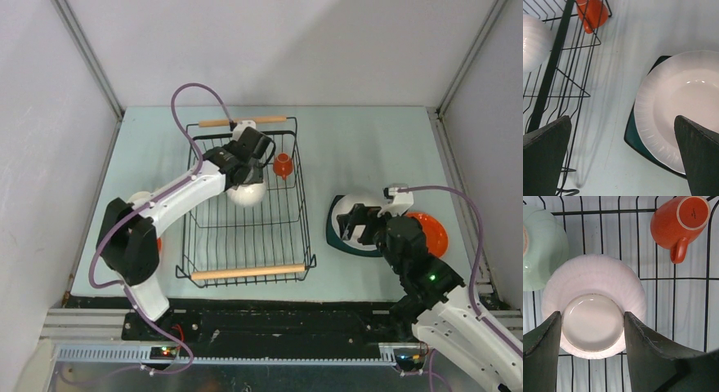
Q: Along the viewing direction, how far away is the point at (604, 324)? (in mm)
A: 140 mm
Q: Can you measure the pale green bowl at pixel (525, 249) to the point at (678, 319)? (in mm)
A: 250 mm
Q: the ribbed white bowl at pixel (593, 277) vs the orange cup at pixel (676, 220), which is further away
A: the orange cup
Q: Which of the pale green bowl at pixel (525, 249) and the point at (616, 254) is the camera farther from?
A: the point at (616, 254)
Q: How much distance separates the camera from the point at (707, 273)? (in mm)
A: 301 mm
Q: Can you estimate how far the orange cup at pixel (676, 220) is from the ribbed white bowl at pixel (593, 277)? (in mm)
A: 123 mm
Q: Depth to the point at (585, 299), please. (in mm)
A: 135 mm
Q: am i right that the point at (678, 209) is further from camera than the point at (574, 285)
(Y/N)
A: Y
